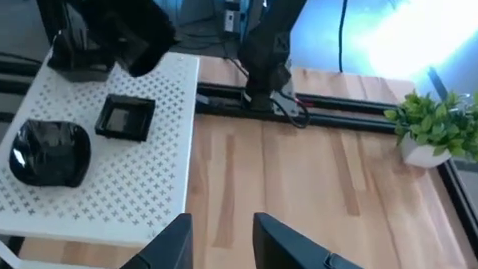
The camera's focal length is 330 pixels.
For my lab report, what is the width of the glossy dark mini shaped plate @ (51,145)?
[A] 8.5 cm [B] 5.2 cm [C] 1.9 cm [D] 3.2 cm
A
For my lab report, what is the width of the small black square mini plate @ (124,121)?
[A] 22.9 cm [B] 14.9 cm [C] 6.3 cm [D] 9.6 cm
C
